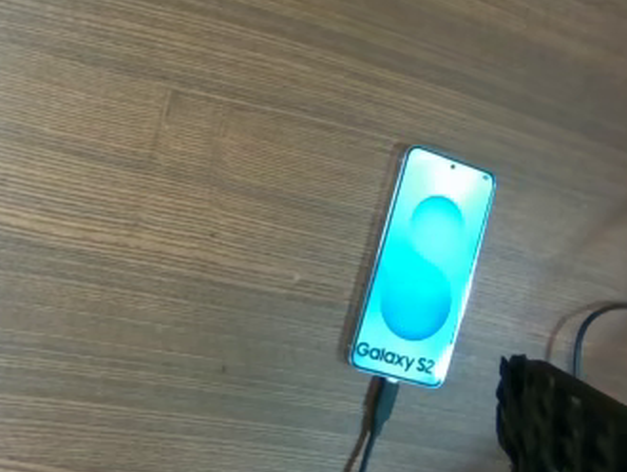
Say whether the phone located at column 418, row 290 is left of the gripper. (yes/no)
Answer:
no
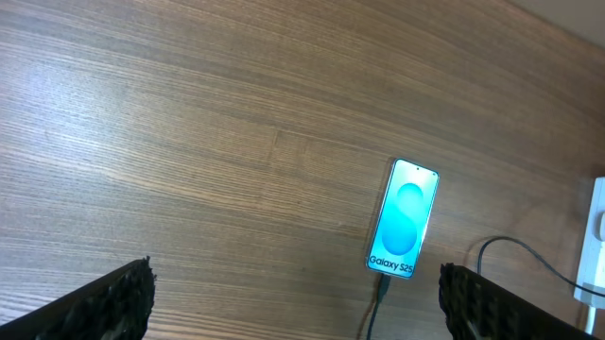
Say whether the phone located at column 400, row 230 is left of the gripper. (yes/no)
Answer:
no
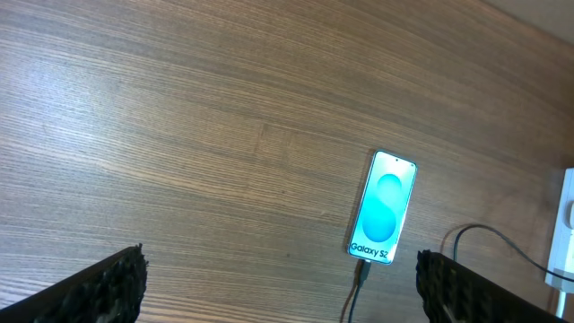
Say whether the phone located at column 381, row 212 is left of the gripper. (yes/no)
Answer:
no
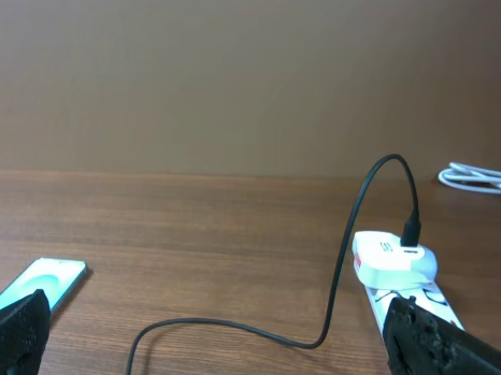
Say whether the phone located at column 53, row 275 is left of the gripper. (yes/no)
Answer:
yes
